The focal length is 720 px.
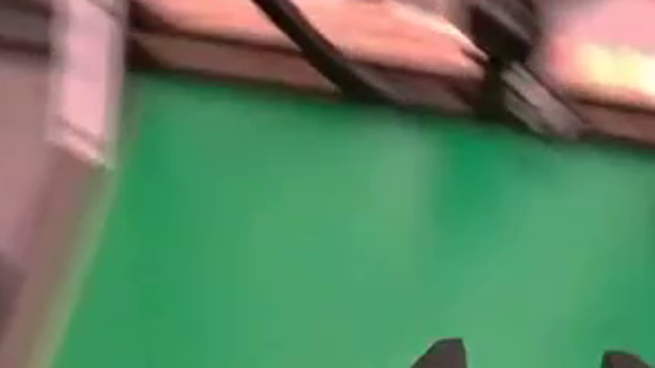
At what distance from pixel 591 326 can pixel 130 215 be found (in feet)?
1.37

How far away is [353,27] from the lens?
0.81 meters

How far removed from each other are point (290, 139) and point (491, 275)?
0.24m

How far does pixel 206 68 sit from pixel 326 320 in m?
0.32

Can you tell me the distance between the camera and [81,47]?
2.292ft

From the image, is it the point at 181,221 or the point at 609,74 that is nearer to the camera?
the point at 181,221

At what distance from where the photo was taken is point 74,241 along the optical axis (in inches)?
24.54

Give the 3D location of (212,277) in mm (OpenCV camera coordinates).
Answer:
(-91, 78, 615)

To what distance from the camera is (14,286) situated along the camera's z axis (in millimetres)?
591

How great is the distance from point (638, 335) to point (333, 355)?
0.958 feet

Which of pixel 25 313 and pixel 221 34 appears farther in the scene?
pixel 221 34

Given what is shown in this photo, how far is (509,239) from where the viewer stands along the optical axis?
0.69 meters

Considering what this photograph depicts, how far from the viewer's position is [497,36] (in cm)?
71.1

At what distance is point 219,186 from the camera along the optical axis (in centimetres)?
68.6

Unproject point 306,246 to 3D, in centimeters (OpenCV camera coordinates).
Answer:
(-1.6, 5.6, 65.0)

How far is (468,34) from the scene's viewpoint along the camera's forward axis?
2.394 feet

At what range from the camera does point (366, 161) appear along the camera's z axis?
73.7 cm

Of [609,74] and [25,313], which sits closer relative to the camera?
[25,313]

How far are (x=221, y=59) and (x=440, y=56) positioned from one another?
0.751 feet

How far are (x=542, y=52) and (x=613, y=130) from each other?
0.591 ft

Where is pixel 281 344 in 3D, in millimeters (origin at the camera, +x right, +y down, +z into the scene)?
(-34, 127, 578)
